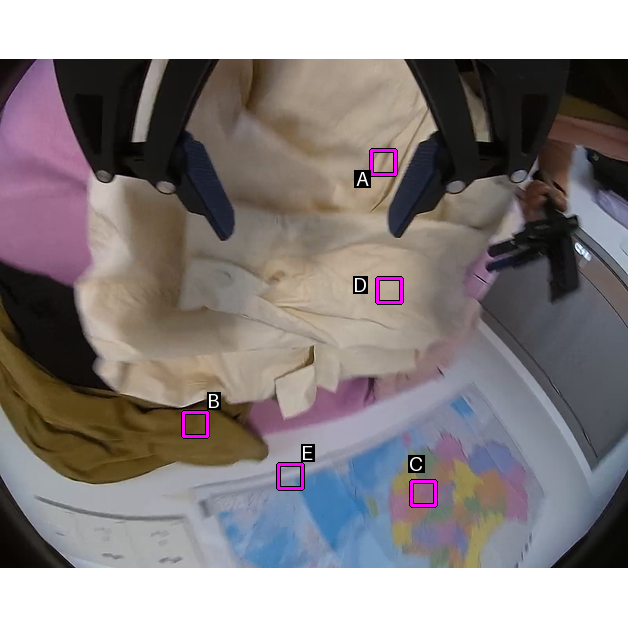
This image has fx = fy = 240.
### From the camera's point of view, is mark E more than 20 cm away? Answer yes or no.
Yes

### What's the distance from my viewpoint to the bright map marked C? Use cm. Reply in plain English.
Approximately 33.7 cm.

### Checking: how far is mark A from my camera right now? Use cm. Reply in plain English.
Roughly 18.6 cm from the viewpoint.

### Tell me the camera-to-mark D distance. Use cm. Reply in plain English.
I'd say 25.2 cm.

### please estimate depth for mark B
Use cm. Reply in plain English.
The camera is 20.8 cm from mark B.

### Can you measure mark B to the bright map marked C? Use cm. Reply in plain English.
That's roughly 45.5 cm.

